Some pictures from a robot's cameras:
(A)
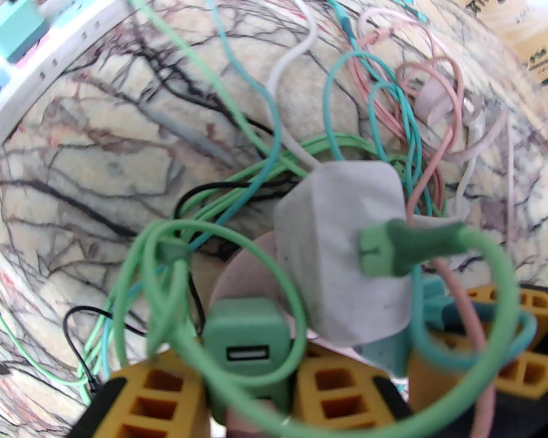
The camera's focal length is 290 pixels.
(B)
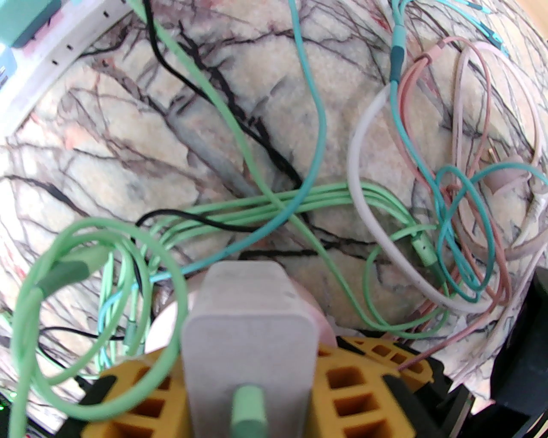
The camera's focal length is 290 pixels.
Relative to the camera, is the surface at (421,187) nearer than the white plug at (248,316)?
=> no
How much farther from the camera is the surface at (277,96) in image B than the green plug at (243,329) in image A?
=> 68mm
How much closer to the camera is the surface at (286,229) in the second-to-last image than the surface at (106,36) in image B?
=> 34mm
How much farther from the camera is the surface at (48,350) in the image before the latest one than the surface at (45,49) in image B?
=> 25mm
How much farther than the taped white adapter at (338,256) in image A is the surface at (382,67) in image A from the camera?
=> around 112mm
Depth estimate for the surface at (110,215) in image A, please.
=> around 152mm
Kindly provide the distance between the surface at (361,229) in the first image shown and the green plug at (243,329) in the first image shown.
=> around 43mm
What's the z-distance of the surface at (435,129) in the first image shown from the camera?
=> around 186mm
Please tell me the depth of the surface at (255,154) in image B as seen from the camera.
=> around 145mm
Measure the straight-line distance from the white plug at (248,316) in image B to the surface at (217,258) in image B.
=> around 94mm
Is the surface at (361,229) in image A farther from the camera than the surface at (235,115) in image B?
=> no
